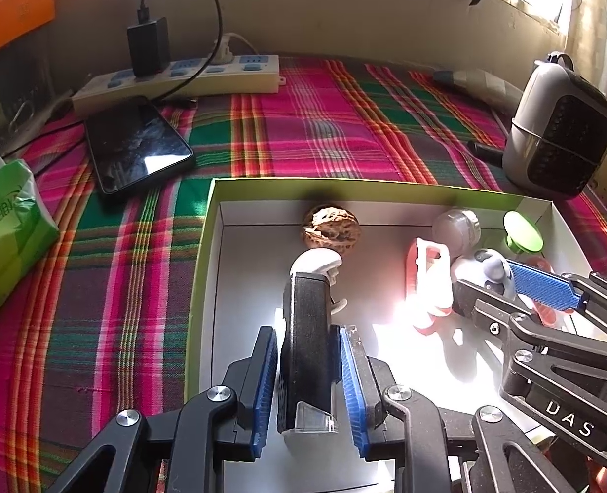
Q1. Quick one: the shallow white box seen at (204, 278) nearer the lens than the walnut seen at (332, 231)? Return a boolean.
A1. True

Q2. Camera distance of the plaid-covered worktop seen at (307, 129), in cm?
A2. 24.8 cm.

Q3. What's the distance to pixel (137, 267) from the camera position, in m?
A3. 0.153 m.

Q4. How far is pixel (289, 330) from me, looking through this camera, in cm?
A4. 11.0 cm.

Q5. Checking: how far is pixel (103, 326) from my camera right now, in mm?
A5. 130 mm.

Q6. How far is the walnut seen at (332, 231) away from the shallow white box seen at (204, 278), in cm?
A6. 6.5 cm.

